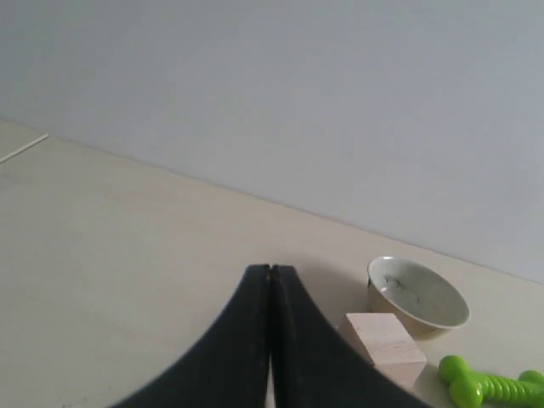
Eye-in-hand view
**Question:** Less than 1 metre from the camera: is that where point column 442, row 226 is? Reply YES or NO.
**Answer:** YES.

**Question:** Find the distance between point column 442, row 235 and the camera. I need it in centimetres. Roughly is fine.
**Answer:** 72 centimetres.

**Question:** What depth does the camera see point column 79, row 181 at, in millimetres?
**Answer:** 598 millimetres.

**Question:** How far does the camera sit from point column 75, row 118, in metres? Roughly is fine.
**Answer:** 0.68 metres.

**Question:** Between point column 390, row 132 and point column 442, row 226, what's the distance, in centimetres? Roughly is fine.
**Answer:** 20 centimetres.

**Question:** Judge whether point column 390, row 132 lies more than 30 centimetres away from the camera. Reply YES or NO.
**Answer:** YES.

